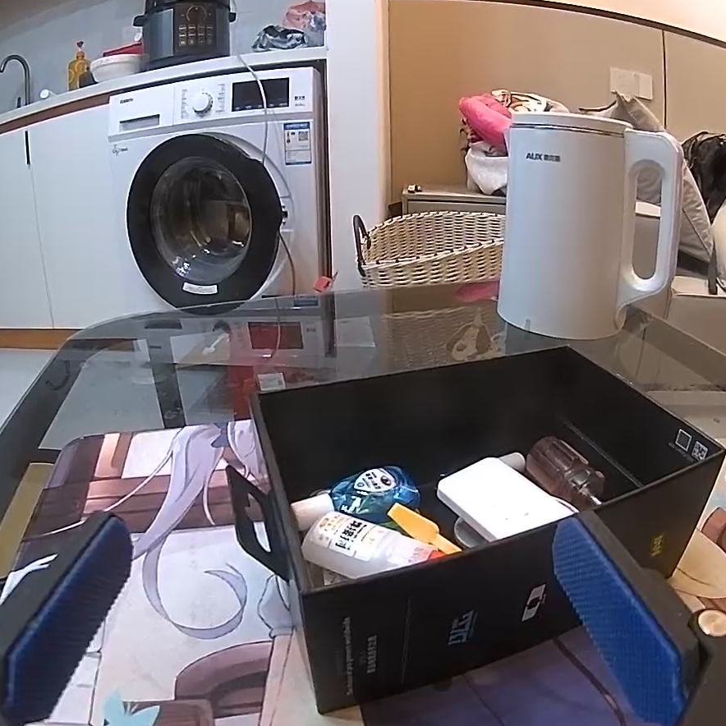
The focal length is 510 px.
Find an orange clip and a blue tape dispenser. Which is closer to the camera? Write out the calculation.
Orange clip: at (418, 529), depth ~ 19.0 cm
Blue tape dispenser: at (377, 485), depth ~ 21.7 cm
Depths: 19.0 < 21.7
Answer: orange clip
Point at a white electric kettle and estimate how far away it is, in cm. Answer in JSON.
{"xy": [586, 225], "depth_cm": 43.1}
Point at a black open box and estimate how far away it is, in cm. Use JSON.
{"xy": [636, 414], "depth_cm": 21.3}
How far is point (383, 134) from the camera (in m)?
1.287
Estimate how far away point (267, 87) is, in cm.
110.9
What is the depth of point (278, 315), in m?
0.580
